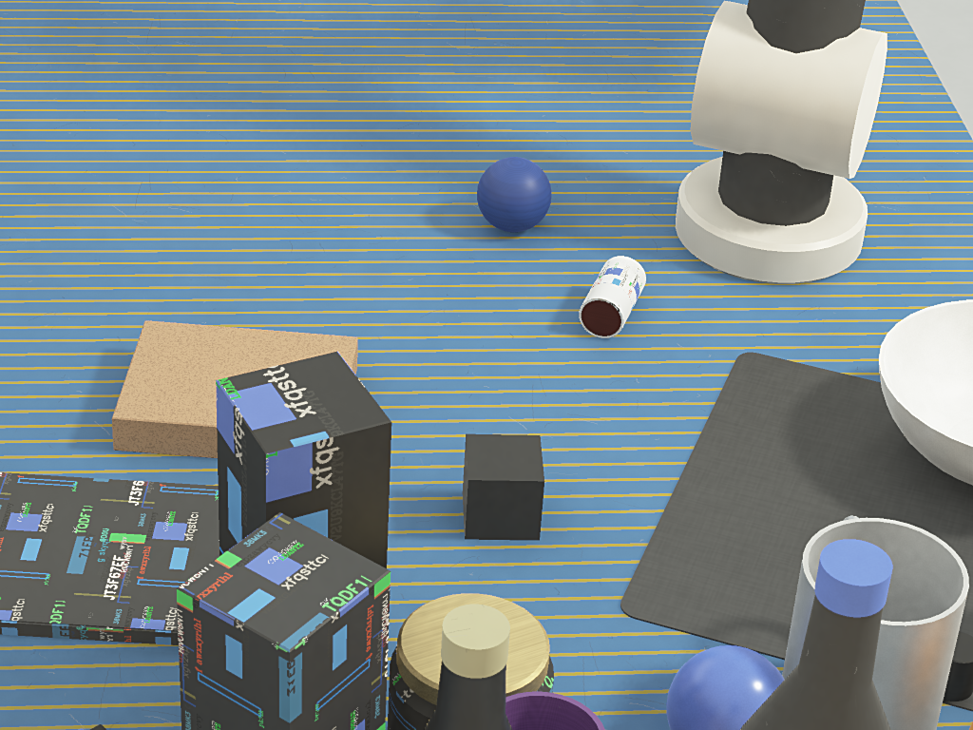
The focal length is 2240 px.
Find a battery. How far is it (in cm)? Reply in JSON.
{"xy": [612, 297], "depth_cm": 157.7}
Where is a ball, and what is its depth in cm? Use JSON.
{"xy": [514, 194], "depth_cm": 166.5}
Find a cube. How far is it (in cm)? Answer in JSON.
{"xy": [503, 487], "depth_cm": 137.6}
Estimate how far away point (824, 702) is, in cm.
95.2
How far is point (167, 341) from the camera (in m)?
1.513
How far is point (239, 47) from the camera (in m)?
1.929
